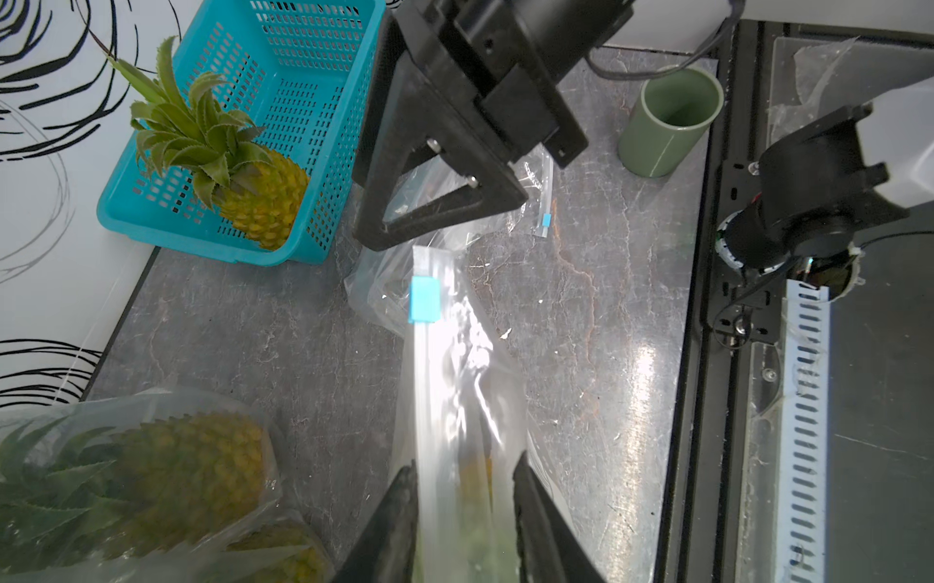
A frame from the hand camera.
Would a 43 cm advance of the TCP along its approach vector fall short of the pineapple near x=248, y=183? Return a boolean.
false

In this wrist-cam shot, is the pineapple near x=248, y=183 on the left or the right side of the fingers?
left

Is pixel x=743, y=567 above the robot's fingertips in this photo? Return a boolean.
false

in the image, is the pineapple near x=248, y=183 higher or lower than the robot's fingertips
higher

